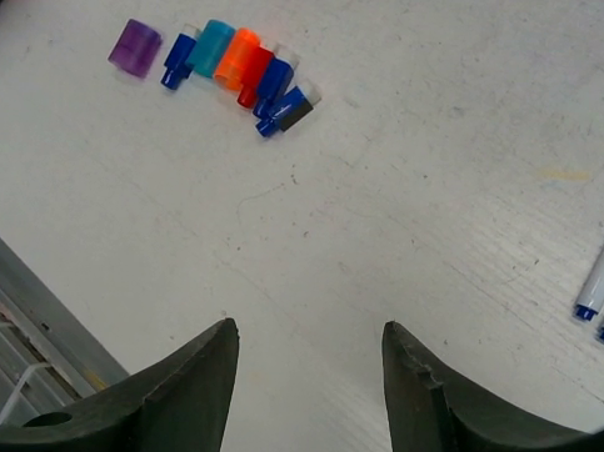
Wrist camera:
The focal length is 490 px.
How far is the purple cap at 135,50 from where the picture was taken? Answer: 31.2 centimetres
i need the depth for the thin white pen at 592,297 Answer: 22.1 centimetres
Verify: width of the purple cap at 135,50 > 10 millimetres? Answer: Yes
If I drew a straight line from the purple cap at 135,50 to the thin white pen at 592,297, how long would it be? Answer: 30.3 centimetres
